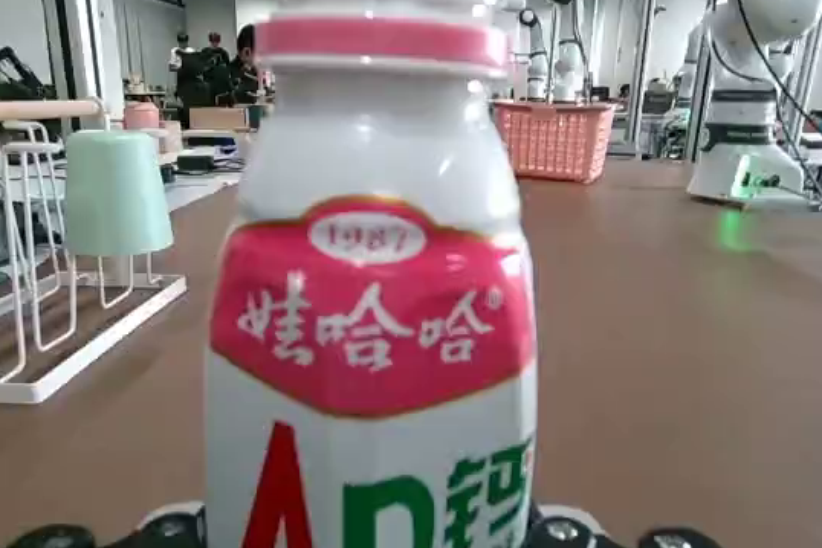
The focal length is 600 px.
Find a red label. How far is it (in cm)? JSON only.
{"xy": [367, 309], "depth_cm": 7.3}
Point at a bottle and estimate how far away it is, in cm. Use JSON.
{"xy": [370, 357], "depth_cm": 7.3}
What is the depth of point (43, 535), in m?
0.102
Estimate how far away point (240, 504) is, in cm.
8.5
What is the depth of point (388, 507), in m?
0.078
